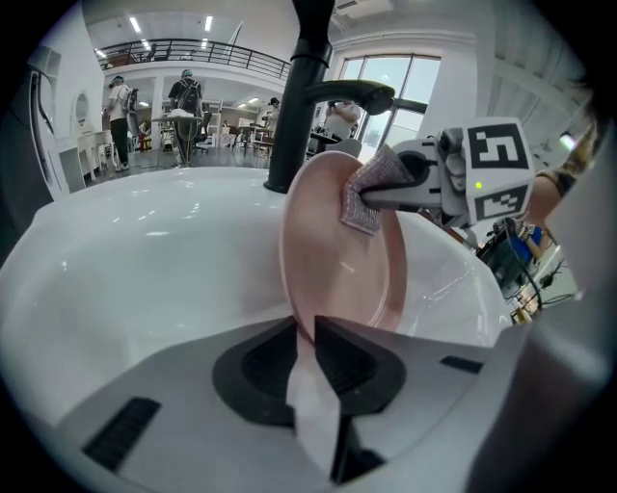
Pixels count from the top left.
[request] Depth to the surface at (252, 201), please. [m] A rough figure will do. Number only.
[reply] 0.13
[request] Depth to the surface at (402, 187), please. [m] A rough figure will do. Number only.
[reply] 0.14
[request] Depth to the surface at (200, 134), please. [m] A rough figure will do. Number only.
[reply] 2.25
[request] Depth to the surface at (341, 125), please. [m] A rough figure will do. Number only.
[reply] 1.73
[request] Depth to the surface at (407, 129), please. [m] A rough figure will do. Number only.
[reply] 2.68
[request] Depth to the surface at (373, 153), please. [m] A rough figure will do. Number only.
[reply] 3.59
